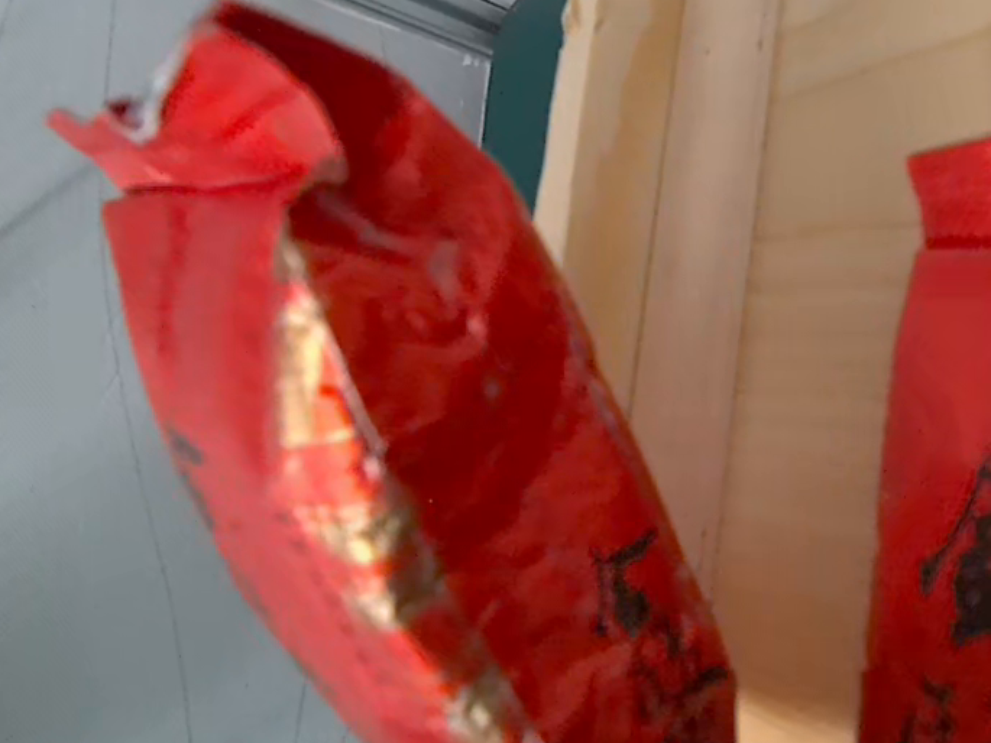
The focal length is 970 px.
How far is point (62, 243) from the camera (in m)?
0.552
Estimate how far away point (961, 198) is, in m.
0.093
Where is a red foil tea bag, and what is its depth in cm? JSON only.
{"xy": [395, 430], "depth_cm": 7.1}
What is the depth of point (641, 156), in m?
0.139
